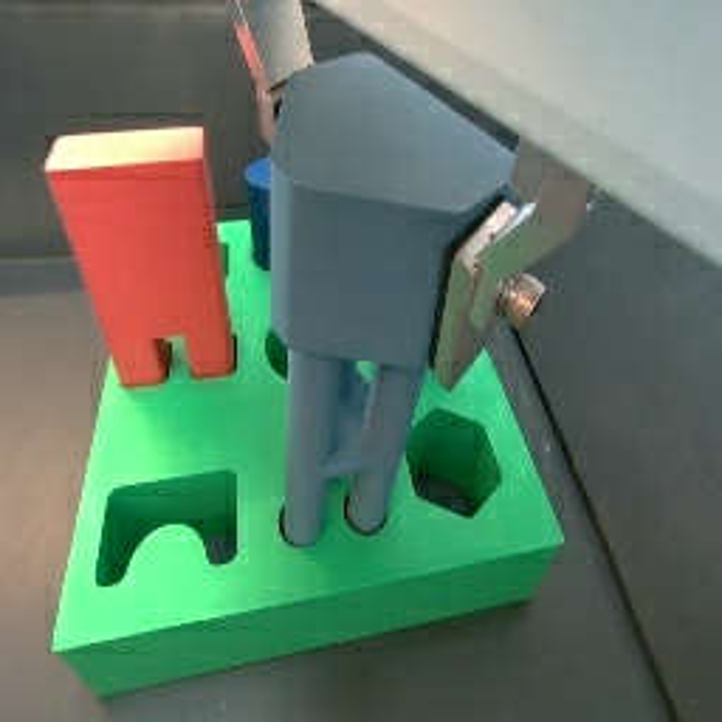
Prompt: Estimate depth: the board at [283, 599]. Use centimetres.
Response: The board at [283, 599] is at a depth of 19.2 cm.

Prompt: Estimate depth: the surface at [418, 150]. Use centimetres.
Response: The surface at [418, 150] is at a depth of 12.7 cm.

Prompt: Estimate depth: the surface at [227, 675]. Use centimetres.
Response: The surface at [227, 675] is at a depth of 21.9 cm.

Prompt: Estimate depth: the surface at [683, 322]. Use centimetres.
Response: The surface at [683, 322] is at a depth of 26.7 cm.

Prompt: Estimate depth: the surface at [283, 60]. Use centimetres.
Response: The surface at [283, 60] is at a depth of 14.2 cm.

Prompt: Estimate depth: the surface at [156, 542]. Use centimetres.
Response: The surface at [156, 542] is at a depth of 20.2 cm.

